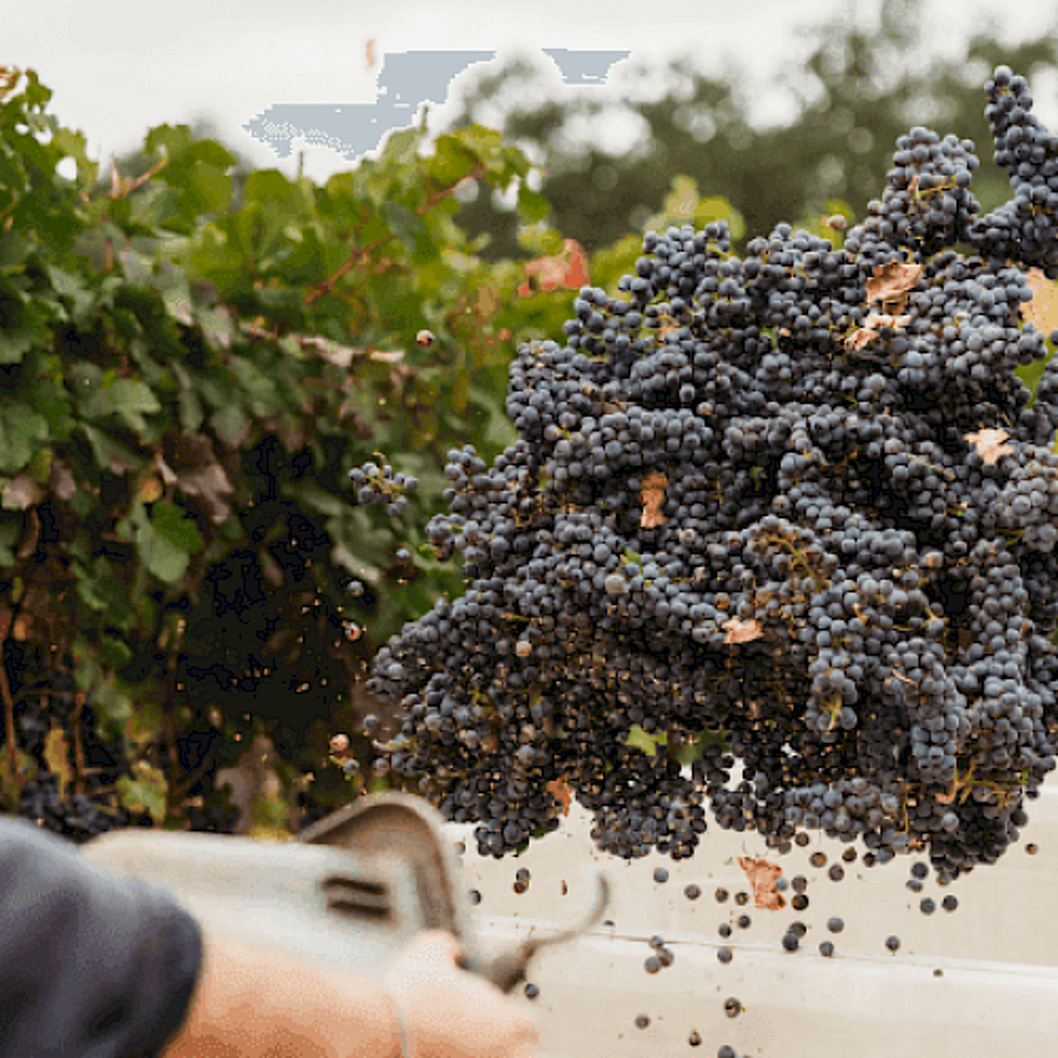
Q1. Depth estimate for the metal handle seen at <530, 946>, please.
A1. 1051 mm

